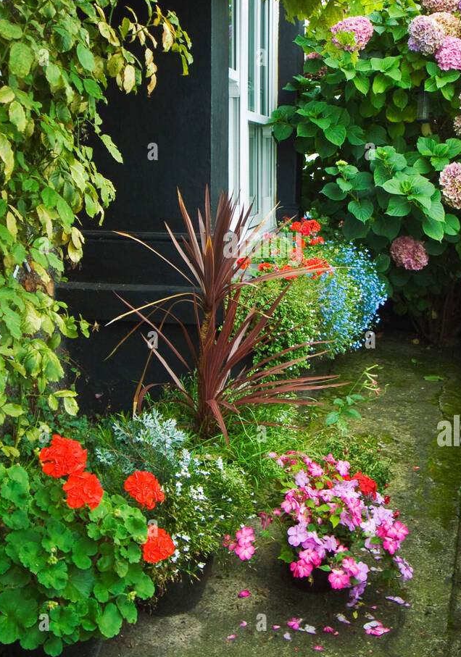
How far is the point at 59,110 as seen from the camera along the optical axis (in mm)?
2368

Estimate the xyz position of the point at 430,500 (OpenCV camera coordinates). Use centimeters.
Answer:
(87, 75, 339)

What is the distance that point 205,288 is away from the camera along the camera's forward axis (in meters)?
3.27

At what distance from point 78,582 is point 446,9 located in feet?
15.8

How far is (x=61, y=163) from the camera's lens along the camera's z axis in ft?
7.81

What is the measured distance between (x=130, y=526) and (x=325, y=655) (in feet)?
2.56

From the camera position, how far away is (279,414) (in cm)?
342

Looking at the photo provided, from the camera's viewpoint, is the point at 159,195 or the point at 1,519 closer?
the point at 1,519

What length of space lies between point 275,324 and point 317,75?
2670 millimetres

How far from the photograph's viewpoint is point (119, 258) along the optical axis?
12.8ft

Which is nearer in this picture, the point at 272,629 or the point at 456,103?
the point at 272,629

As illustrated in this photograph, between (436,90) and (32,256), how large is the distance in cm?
375

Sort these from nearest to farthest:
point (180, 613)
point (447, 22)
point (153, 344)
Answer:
1. point (180, 613)
2. point (153, 344)
3. point (447, 22)

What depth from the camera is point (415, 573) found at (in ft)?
9.32

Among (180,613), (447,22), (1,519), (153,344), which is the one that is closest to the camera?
(1,519)

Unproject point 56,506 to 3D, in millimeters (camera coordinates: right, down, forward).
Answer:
(-454, 465, 2085)

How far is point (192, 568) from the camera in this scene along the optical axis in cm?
256

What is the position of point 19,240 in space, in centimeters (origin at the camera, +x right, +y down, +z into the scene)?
(-68, -29, 253)

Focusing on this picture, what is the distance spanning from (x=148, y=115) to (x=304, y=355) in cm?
152

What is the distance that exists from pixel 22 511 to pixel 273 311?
138 centimetres

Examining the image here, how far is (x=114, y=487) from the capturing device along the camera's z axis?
248cm

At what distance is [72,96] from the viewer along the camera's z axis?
230 centimetres

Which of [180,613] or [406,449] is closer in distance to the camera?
[180,613]
